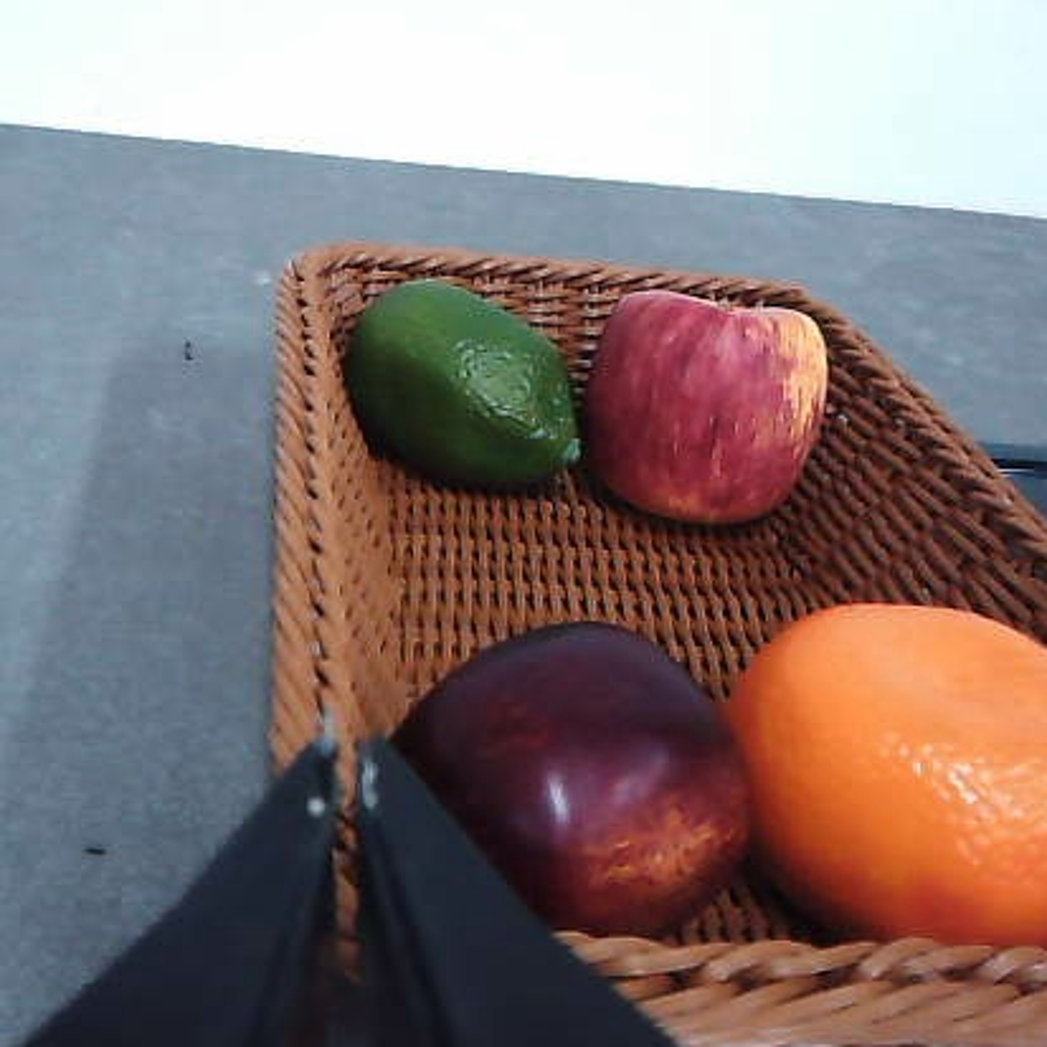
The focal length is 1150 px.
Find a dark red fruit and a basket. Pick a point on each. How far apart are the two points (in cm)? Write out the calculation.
Dark red fruit: pixel (579, 766), depth ≈ 19.8 cm
Basket: pixel (323, 526), depth ≈ 25.4 cm
Difference across the image ≈ 6.1 cm
Depth difference = 25.4 − 19.8 = 5.6 cm
Total distance = √(difference across the image² + depth difference²) = √(6.1² + 5.6²) = 8.3 cm
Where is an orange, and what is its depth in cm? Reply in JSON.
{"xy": [934, 766], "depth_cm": 20.9}
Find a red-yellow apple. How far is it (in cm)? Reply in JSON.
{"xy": [708, 404], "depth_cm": 33.2}
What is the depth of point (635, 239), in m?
0.640
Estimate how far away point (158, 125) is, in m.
0.697
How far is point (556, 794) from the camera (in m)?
0.196
